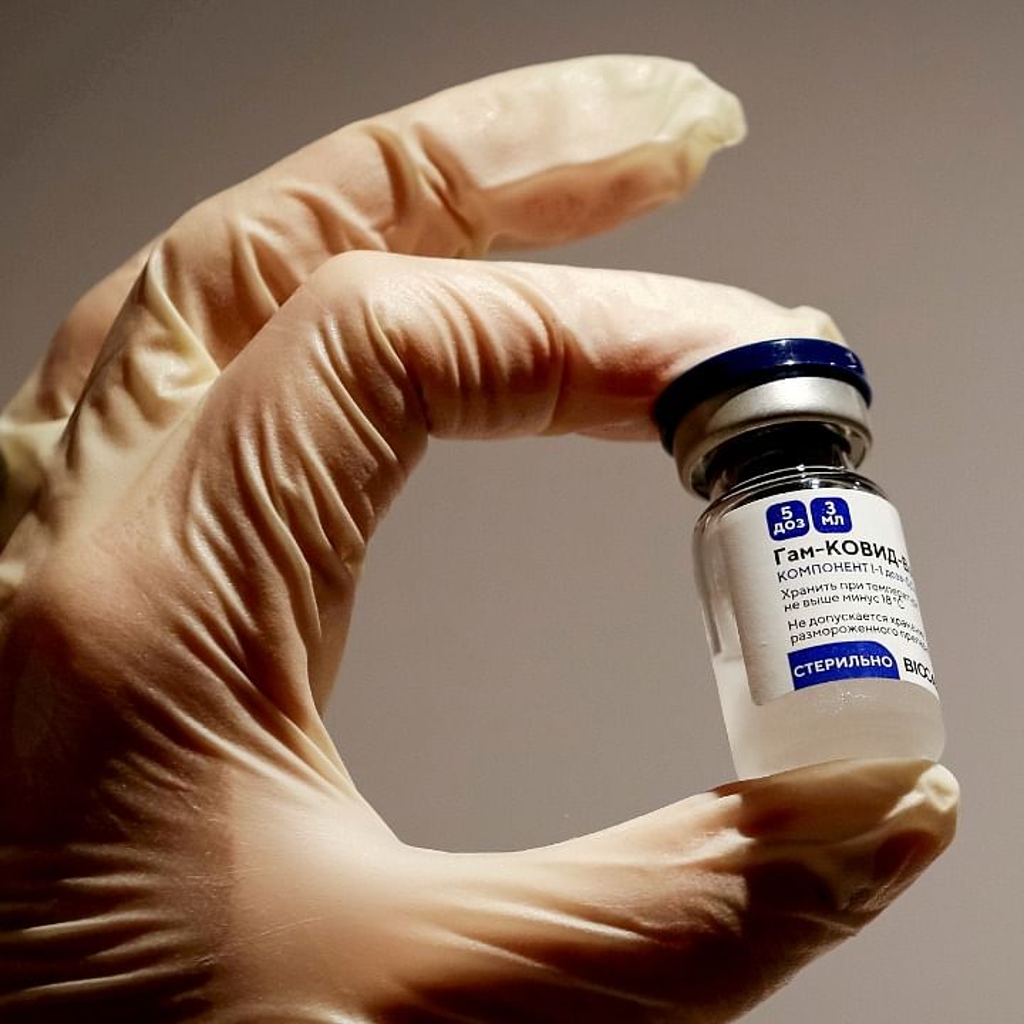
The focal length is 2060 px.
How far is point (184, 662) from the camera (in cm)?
20.3
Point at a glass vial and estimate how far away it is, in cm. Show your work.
Location: (800, 559)
Edges: (748, 344), (846, 757)
Span in the image = sqrt((846 - 748)^2 + (757 - 344)^2) = 424 px
Actual span ≈ 4.0 cm
Depth = focal length * actual span / span in the image = 2060 * 4.0 / 424 = 19.4 cm
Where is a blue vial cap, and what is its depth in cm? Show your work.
Location: (754, 374)
Edges: (652, 403), (852, 352)
Span in the image = sqrt((852 - 652)^2 + (403 - 352)^2) = 206 px
Actual span ≈ 2.1 cm
Depth = focal length * actual span / span in the image = 2060 * 2.1 / 206 = 21.0 cm
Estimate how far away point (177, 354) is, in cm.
22.9
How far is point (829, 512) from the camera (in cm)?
19.5
